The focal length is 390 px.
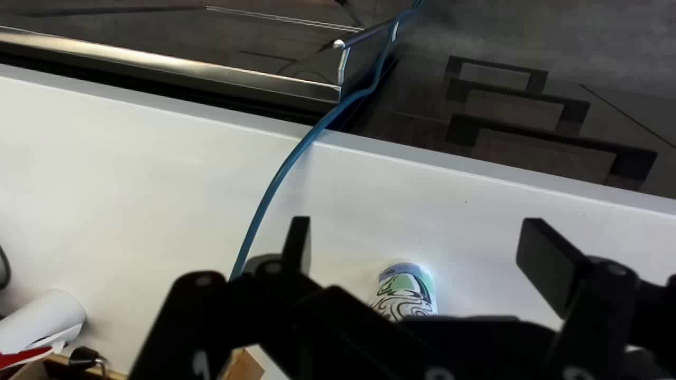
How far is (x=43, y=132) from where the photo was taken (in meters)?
0.452

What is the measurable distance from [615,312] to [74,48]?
21.62 inches

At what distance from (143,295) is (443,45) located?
1.016 meters

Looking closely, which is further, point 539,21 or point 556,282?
point 539,21

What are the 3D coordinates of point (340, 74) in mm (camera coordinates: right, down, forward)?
(0, -128, 423)

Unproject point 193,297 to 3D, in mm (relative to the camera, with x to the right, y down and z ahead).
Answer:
(-38, 28, 100)

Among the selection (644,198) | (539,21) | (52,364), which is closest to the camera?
(644,198)

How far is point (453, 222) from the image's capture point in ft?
1.232

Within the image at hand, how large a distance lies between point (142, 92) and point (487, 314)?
1.456 feet

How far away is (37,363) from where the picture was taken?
59.8cm

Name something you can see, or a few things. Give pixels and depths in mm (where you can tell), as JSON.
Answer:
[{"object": "mug", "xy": [402, 287], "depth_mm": 361}, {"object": "blue cable", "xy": [294, 157]}]

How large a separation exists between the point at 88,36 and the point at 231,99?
203 mm

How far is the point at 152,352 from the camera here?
0.082 meters

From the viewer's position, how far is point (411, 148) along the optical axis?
0.380 metres

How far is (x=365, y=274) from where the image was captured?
16.92 inches

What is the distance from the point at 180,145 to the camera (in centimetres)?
41.3

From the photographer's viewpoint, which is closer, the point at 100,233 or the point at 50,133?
the point at 50,133

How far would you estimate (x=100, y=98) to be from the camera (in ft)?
1.356
